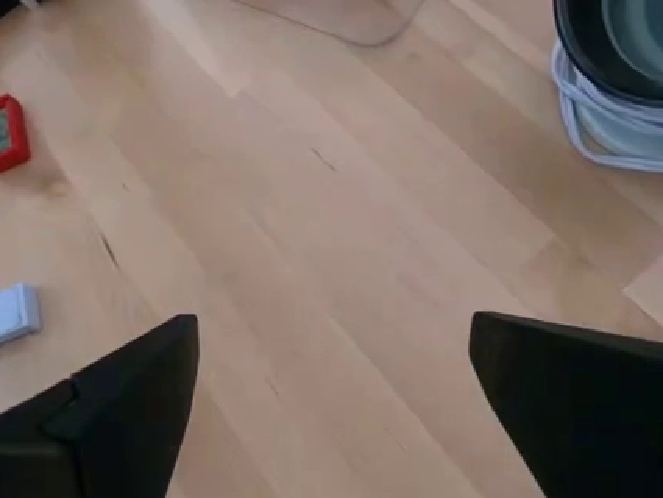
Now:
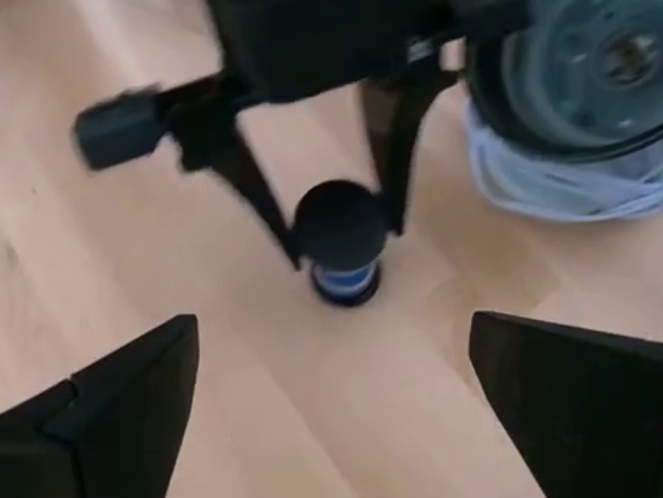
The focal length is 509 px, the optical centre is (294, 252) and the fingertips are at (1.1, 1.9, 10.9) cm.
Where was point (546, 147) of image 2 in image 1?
[651, 90]
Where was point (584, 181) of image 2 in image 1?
out of view
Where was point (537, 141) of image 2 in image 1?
[640, 82]
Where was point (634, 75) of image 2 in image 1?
out of view
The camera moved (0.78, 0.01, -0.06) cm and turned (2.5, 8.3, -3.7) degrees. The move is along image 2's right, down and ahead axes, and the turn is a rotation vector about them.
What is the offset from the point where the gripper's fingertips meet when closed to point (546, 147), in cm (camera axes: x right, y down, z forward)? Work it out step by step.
Same point in image 1: (651, 90)
Lens distortion: small
With the camera's turn undone = (651, 90) rotated by (-2.5, -8.3, 3.7) degrees = (555, 145)
Parallax in x = 555 - 546 = 9 px, too small to triangulate
Estimated depth ≈ 23.0 cm
Right of the camera = (x - centre x) · depth / focal length = (546 - 294) · 23.0 / 509 = 11.4 cm
Down from the camera = (y - centre y) · depth / focal length = (147 - 252) · 23.0 / 509 = -4.7 cm
Offset = (right, down, depth) - fingertips = (11.4, -4.7, 23.0) - (1.1, 1.9, 10.9) = (10.3, -6.6, 12.1) cm
Between the fingers? no
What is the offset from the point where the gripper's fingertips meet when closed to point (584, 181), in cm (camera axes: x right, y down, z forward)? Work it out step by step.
Same point in image 1: out of view, so can't triangulate
Estimated depth ≈ 30.9 cm
Right of the camera ≈ 17.8 cm
Down from the camera ≈ -4.3 cm
Offset = (right, down, depth) - fingertips = (17.8, -4.3, 30.9) - (1.1, 1.9, 10.9) = (16.7, -6.2, 20.0) cm
Between the fingers? no
